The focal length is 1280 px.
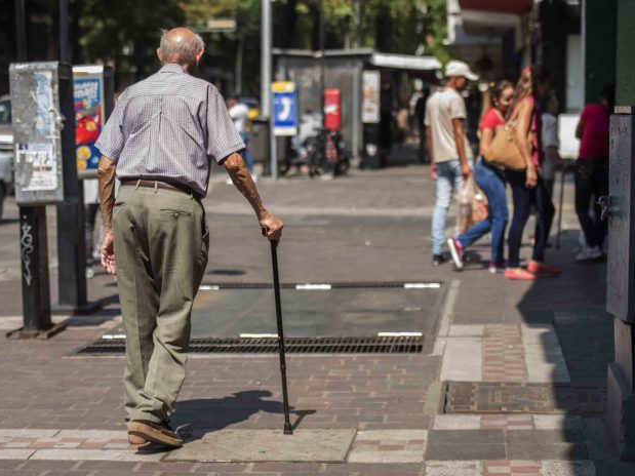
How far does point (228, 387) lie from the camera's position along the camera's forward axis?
23.8 ft

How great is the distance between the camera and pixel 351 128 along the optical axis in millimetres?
30589

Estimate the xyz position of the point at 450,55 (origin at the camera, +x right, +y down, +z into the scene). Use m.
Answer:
(5.75, -7.85, 55.32)

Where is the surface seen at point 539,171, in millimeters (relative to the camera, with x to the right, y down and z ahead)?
(1959, -585, 11350)

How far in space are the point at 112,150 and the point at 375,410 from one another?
6.27 ft

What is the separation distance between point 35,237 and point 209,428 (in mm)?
3132

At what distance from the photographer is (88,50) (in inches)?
2041

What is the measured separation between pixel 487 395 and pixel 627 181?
6.12ft

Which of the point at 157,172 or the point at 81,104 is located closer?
the point at 157,172

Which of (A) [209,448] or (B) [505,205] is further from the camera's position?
(B) [505,205]

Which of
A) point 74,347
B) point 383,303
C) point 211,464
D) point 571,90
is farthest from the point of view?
point 571,90

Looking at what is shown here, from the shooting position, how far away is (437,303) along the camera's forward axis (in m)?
10.0

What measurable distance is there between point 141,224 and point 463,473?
6.00 feet

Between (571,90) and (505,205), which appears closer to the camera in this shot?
(505,205)

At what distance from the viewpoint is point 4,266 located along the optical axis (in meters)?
13.0

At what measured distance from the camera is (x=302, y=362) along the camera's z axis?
7.89 meters

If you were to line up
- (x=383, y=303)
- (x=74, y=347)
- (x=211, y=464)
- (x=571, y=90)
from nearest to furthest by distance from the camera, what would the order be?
(x=211, y=464) < (x=74, y=347) < (x=383, y=303) < (x=571, y=90)

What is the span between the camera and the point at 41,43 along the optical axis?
171 feet

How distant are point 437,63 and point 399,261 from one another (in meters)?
22.4

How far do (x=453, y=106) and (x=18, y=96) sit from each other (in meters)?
4.62

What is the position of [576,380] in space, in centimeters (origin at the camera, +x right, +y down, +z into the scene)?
(145, 80, 720)

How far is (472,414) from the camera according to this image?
6.43 m

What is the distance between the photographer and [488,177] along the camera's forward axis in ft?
37.3
